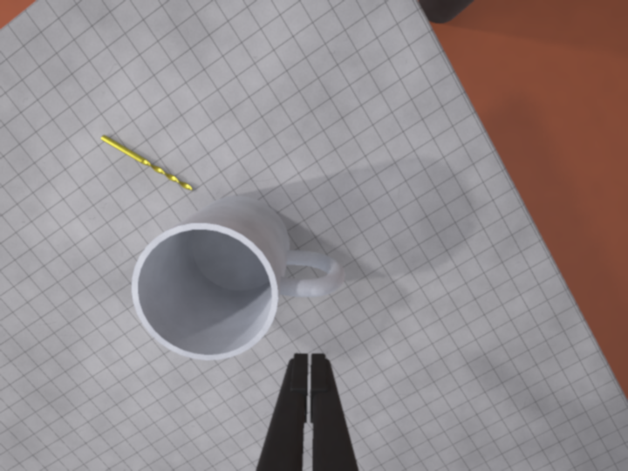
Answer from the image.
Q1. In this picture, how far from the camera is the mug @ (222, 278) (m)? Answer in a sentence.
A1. From the viewpoint of this photo, the mug @ (222, 278) is 0.293 meters away.

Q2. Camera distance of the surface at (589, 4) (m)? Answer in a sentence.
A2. The surface at (589, 4) has a depth from the camera of 0.799 meters.

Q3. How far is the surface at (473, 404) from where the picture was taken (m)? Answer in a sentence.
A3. Looking through the camera, the surface at (473, 404) is about 0.322 meters away.

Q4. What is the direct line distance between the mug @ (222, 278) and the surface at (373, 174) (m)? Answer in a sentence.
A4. The real-world distance between the mug @ (222, 278) and the surface at (373, 174) is approximately 0.132 meters.

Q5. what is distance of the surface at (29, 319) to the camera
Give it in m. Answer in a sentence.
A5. The camera sees the surface at (29, 319) at a depth of 0.306 meters.

